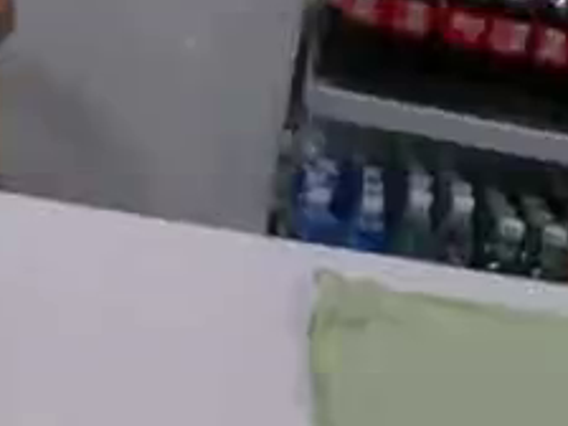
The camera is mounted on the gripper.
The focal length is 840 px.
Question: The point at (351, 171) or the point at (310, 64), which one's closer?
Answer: point at (310, 64)

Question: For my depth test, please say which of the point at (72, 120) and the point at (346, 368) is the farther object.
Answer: point at (72, 120)

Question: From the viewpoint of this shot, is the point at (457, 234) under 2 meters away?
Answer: Yes

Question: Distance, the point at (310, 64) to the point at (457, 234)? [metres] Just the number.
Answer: 0.36

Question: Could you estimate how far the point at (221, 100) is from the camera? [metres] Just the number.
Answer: 1.77

